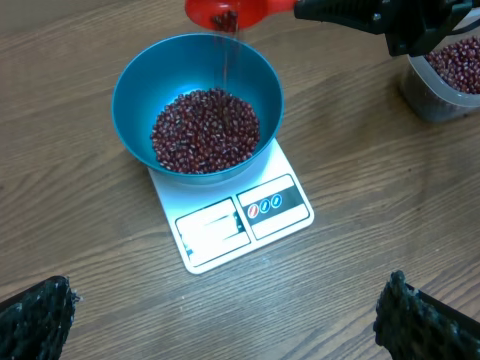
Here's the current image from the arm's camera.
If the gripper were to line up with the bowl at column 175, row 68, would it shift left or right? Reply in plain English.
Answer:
My answer: left.
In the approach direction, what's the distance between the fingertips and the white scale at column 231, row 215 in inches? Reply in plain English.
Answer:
Approx. 9.2 inches.
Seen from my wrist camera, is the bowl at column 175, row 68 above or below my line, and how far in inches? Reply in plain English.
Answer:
Shift 1.0 inches up to line up.
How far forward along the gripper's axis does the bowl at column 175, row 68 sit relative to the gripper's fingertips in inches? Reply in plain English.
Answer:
About 12.4 inches.
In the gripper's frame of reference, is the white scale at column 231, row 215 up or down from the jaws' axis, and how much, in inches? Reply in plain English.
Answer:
You'd move 4.7 inches down.
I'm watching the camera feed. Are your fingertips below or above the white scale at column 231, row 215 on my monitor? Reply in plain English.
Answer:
In the photo, the fingertips are below the white scale at column 231, row 215.
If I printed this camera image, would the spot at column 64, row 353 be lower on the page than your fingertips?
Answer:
Yes.
